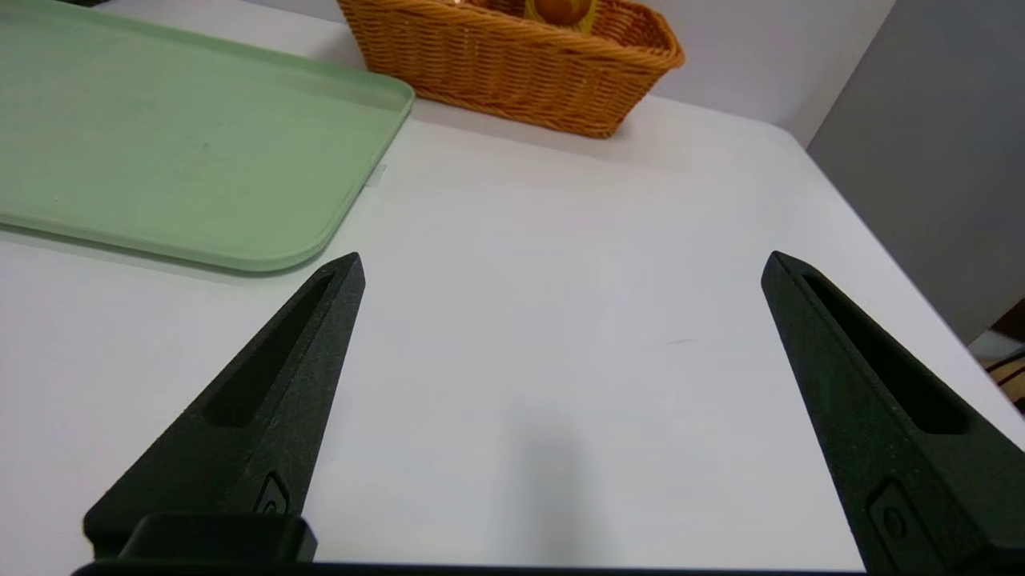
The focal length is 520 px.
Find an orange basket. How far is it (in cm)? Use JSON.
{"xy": [492, 62], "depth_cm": 41.6}
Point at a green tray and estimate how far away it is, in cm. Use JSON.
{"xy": [194, 145], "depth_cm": 32.4}
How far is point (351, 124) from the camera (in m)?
0.388
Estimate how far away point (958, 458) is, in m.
0.068
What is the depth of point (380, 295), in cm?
26.0
